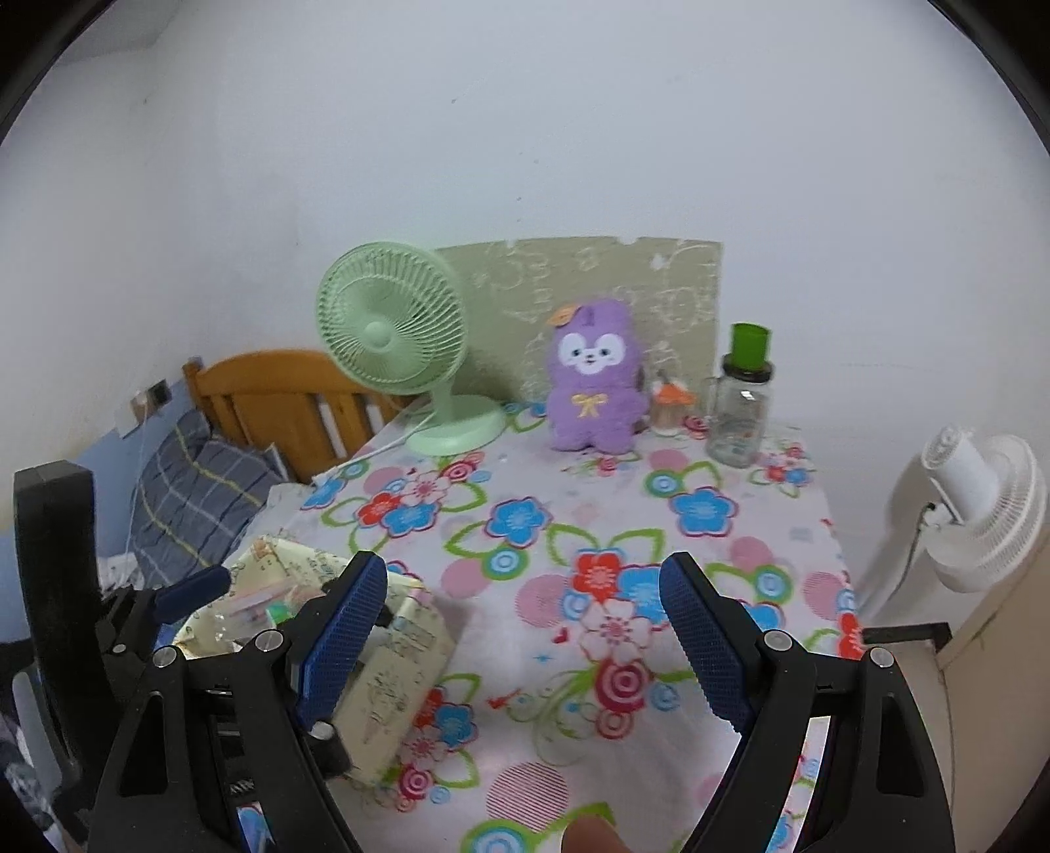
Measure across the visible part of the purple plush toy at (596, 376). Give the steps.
Real size ≈ 12.3 cm
Endpoints: (550, 375), (637, 377)
Size in the image = √((637 − 550)² + (377 − 375)²) = 87 px
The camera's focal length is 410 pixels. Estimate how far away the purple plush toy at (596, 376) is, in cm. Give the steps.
Distance = focal length × real size ÷ size in the image = 410 × 12.3 ÷ 87 = 58.0 cm
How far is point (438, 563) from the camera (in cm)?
42.2
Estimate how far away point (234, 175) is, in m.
0.61
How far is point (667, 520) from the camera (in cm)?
43.5
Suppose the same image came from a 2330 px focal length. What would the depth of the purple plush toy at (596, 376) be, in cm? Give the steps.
Distance = focal length × real size ÷ size in the image = 2330 × 12.3 ÷ 87 = 329.4 cm
